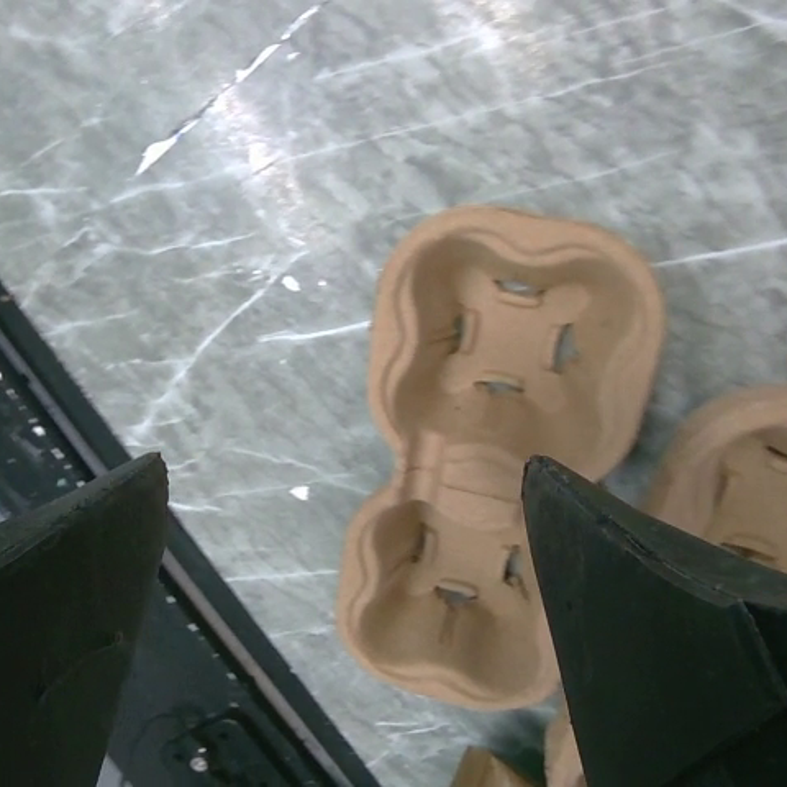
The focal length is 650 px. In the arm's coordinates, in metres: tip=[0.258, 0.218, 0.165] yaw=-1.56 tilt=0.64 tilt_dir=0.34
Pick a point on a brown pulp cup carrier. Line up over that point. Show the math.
Brown pulp cup carrier: at (517, 332)
Spot straight below the gripper: (427, 358)
Error right in the picture ~ 0.034 m
Error up in the picture ~ 0.007 m
Picture right, in the arm's axes = (cos(yaw), sin(yaw)) = (cos(-1.56), sin(-1.56)) = (0.011, -1.000)
Picture up, in the arm's axes = (-sin(yaw), cos(yaw)) = (1.000, 0.011)
Move = error right * picture right + error up * picture up = 0.034 * (0.011, -1.000) + 0.007 * (1.000, 0.011) = (0.007, -0.034) m
Goal = tip + move = (0.258, 0.218) + (0.007, -0.034) = (0.265, 0.184) m
Distance to move = sqrt(0.007**2 + (-0.034)**2) = 0.035 m
Lined up before moving (within 0.02 m)? 0.035 >= 0.02, so no
